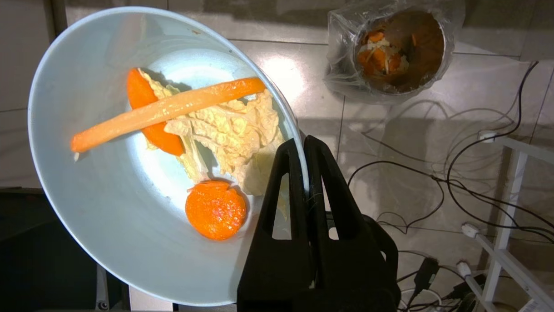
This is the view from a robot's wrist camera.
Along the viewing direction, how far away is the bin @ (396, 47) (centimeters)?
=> 85.6 centimeters
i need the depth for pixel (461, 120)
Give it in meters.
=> 0.948 meters
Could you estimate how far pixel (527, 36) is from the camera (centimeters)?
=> 85.7 centimeters
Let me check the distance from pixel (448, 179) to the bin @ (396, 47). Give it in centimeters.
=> 49.4 centimeters
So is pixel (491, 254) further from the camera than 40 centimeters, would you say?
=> yes
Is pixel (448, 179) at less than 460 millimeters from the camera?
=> no
